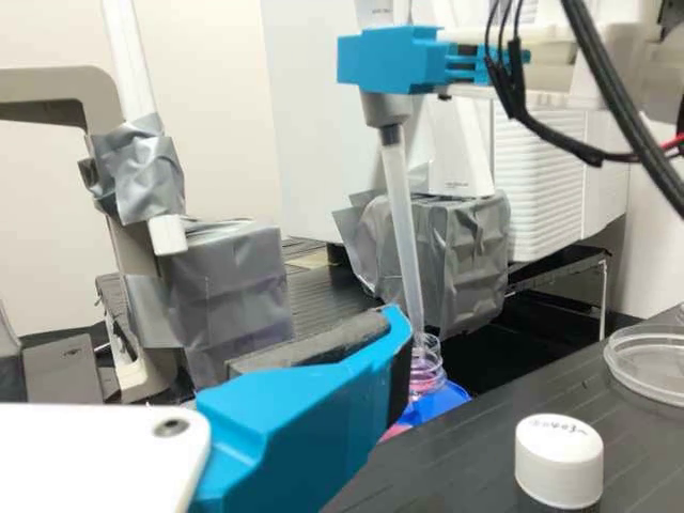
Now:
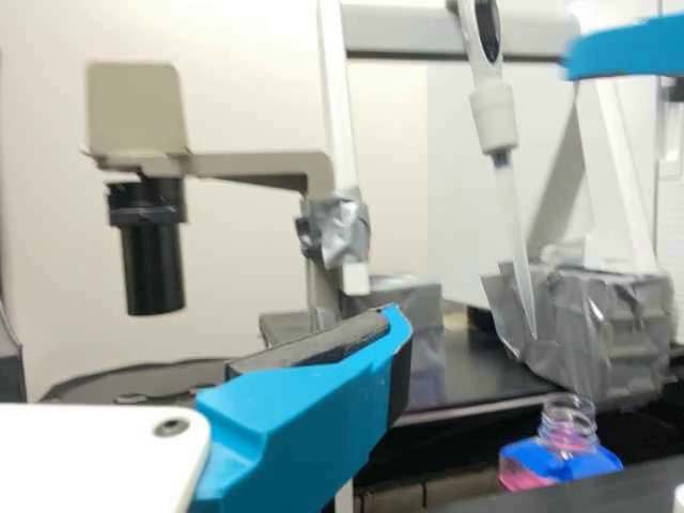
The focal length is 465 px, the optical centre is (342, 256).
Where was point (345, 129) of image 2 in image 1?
[130, 38]
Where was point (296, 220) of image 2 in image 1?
[81, 163]
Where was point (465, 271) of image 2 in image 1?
[318, 208]
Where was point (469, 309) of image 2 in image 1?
[328, 245]
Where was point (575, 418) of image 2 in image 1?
[424, 355]
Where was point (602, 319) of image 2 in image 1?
[445, 246]
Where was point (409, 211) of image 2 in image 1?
[262, 145]
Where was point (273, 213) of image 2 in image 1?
hidden
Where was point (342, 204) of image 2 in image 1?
[137, 139]
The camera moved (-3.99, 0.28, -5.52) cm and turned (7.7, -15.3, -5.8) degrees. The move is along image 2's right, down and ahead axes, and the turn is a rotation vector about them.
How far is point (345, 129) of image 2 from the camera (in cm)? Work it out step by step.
Same point in image 1: (130, 38)
Lens distortion: small
Corrected for the turn = (130, 38) rotated by (-7.7, 15.3, 5.8) degrees = (290, 111)
Shift in x = 290 - 345 = -55 px
Pixels from centre = 290 - 342 = -52 px
Depth = (focal length * move right - pixels from centre * move ahead) / shift = (465 * (-3.99) - (-52) * (-5.52)) / (-55) = (-1855.35 - 287.04) / (-55) = -2142.39 / (-55) = 39.0 cm
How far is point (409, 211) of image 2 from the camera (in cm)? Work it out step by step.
Same point in image 1: (262, 145)
Lens distortion: small
Corrected for the turn = (262, 145) rotated by (-7.7, 15.3, 5.8) degrees = (396, 209)
Shift in x = 396 - 409 = -13 px
Pixels from centre = 396 - 342 = 54 px
Depth = (focal length * move right - pixels from centre * move ahead) / shift = (465 * (-3.99) - 54 * (-5.52)) / (-13) = (-1855.35 - (-298.08)) / (-13) = -1557.27 / (-13) = 119.8 cm
